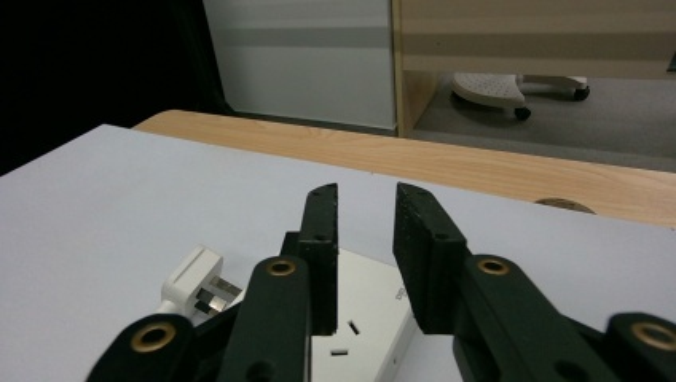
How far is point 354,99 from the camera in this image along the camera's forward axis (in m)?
1.448

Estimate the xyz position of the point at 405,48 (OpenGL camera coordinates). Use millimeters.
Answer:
(251, 523, -1271)

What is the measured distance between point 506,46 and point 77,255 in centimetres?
128.5

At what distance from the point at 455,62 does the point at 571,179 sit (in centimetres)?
107.1

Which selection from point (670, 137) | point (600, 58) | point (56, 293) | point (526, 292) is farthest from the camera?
point (670, 137)

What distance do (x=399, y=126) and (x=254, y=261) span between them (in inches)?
51.22

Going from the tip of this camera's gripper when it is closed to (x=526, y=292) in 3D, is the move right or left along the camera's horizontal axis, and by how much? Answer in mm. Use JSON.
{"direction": "right", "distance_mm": 26}

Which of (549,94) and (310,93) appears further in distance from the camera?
(549,94)

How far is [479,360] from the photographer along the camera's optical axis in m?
0.066

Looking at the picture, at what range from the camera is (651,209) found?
25.4cm

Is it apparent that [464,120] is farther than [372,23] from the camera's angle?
Yes

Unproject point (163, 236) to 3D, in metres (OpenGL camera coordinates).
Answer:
(-0.137, -0.036, -0.271)

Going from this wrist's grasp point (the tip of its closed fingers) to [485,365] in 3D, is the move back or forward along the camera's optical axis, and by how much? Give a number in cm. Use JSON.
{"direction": "back", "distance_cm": 4.8}

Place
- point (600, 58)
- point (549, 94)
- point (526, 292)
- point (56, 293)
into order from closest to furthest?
1. point (526, 292)
2. point (56, 293)
3. point (600, 58)
4. point (549, 94)

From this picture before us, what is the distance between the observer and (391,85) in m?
1.360

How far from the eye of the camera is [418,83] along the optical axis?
5.043 ft

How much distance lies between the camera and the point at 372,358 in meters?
0.149

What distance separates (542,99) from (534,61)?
2.021ft

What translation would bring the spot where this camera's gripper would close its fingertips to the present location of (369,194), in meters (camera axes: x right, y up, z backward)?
(0.017, 0.003, -0.166)

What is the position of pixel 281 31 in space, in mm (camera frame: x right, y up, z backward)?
(-224, 641, -1384)

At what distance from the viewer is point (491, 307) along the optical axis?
60 mm

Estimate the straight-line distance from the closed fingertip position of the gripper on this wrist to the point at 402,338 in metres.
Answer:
0.083

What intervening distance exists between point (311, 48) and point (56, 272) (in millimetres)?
1298

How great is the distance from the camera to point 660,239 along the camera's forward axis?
0.209m

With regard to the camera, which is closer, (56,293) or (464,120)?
(56,293)

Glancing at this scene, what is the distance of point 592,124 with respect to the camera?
1429mm
